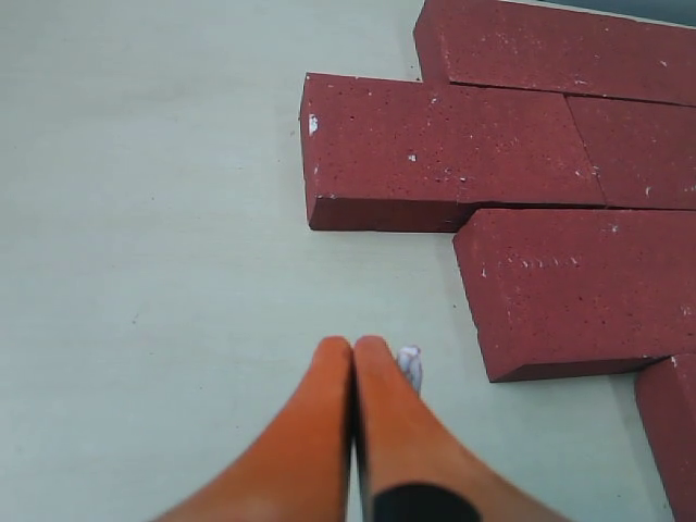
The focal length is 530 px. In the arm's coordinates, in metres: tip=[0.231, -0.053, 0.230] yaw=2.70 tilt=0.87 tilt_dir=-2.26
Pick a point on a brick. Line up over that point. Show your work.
Brick: pixel (579, 293)
Going straight down, the gripper lands at: (239, 465)
Offset right in the image: about 0.224 m
Offset up in the image: about 0.115 m
Image right, in the arm's axes = (cos(yaw), sin(yaw)) = (cos(2.70), sin(2.70)) = (-0.904, 0.427)
Image up, in the arm's axes = (-sin(yaw), cos(yaw)) = (-0.427, -0.904)
Move = offset right * image right + offset up * image up = 0.224 * (-0.904, 0.427) + 0.115 * (-0.427, -0.904) = (-0.252, -0.008) m
New position = tip + move = (0.231, -0.053) + (-0.252, -0.008) = (-0.021, -0.061) m
Distance to move = sqrt((-0.252)^2 + (-0.008)^2) = 0.252 m
Already lined up (within 0.02 m)? 0.252 >= 0.02, so no
